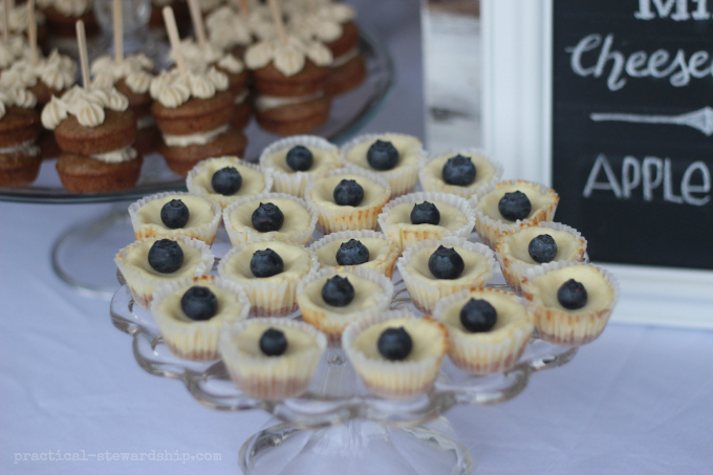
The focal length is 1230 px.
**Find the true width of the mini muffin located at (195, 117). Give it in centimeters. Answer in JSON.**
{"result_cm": 4.6}

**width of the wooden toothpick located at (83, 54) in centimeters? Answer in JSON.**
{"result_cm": 0.4}

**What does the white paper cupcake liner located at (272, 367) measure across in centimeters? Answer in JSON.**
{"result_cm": 4.0}

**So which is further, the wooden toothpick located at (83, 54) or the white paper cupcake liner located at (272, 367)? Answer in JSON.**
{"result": "wooden toothpick"}

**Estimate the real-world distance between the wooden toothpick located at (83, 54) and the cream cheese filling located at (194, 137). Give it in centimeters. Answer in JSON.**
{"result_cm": 8.9}

